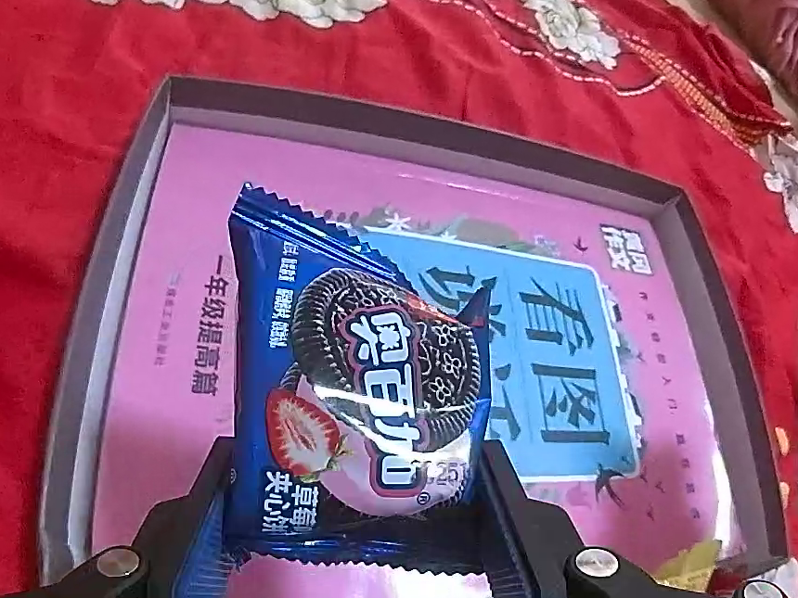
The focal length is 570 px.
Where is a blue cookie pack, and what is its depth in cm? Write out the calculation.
Location: (363, 391)
Endpoints: (356, 561), (360, 241)
Size in the image = sqrt((360 - 356)**2 + (561 - 241)**2) = 320 px
Actual size ~ 6.4 cm
Distance = focal length * actual size / size in the image = 570 * 6.4 / 320 = 11.4 cm
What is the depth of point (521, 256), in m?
0.278
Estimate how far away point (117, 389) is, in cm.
19.0
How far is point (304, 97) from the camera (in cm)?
25.6
